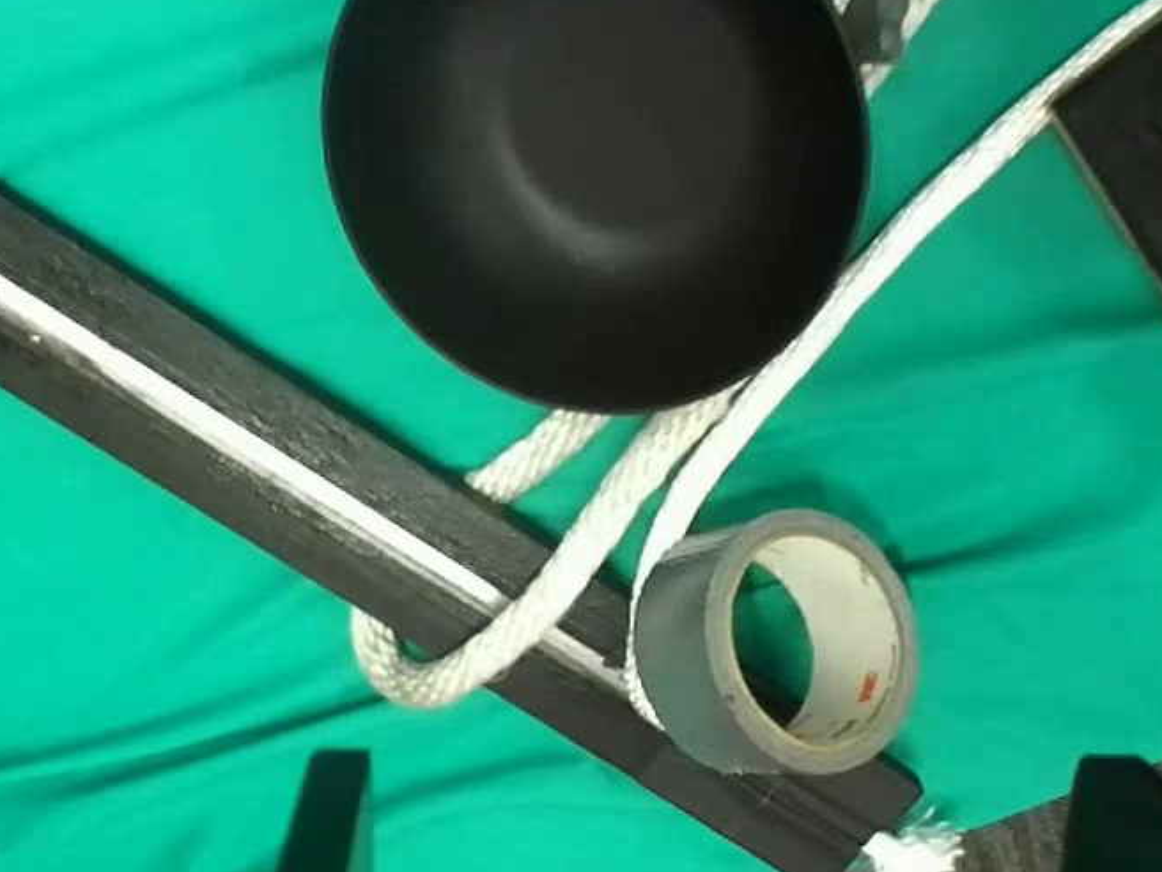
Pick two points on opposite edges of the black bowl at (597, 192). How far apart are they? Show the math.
True size ~ 17.3 cm
Edge pixels: (333, 197), (863, 197)
Apparent size = 863 - 333 = 530 px
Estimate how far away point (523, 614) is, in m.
0.520
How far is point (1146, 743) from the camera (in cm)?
55.3
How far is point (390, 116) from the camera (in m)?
0.448
